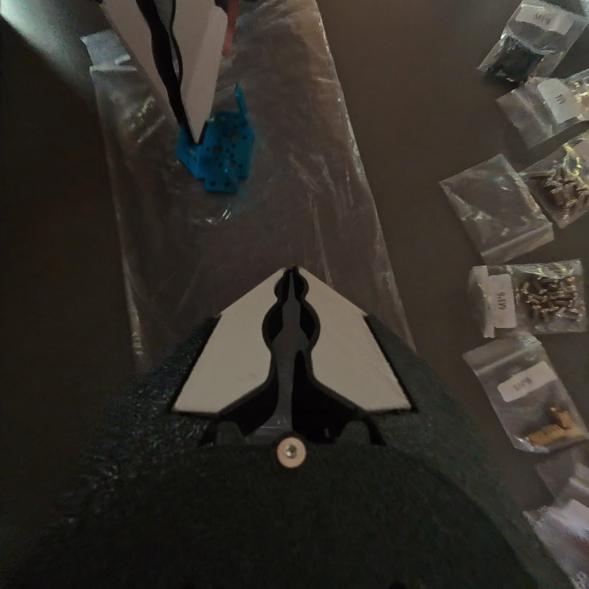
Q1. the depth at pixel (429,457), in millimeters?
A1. Roughly 54 millimeters.

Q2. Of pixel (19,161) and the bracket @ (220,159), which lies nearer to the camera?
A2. The bracket @ (220,159) is closer to the camera.

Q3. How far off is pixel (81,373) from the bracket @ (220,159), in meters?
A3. Roughly 0.172 meters.

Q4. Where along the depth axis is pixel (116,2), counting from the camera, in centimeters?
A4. It's about 12.0 centimeters away.

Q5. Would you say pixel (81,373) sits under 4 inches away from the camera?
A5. no

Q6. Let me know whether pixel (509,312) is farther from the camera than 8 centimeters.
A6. yes

